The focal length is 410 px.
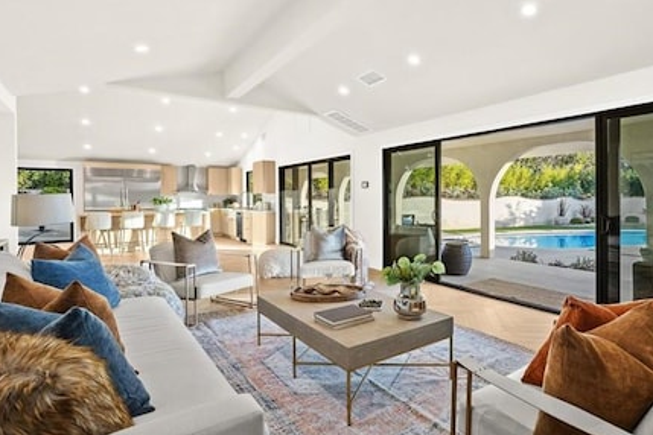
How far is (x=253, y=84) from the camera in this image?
16.3ft

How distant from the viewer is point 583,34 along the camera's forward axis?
9.37ft

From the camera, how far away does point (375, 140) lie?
6.27 m

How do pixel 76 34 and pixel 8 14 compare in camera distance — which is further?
pixel 76 34

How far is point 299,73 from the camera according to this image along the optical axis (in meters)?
5.24

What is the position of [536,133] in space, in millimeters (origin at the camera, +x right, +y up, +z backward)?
(3199, 1279, -5764)

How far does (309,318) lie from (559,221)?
7.72 meters

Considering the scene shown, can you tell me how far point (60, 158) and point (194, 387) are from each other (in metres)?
10.3

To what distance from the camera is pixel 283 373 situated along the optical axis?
9.33 feet

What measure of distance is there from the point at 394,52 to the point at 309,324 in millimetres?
2826

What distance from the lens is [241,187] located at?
1181 centimetres

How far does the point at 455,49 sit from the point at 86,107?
690 centimetres

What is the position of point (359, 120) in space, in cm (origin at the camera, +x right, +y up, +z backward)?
(53, 142, -594)

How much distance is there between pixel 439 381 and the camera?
102 inches

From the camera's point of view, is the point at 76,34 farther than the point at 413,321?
Yes

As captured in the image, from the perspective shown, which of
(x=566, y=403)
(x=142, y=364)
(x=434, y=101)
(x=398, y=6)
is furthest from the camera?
(x=434, y=101)

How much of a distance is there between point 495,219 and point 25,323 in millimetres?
8288

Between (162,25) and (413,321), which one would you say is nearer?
(413,321)

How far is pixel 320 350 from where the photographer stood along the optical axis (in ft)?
7.55

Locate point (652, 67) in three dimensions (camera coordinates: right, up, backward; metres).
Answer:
(2.63, 1.21, -2.91)

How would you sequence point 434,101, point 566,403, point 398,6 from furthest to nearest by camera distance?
point 434,101, point 398,6, point 566,403

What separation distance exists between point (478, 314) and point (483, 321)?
0.80 feet

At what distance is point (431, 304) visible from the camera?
4341 mm
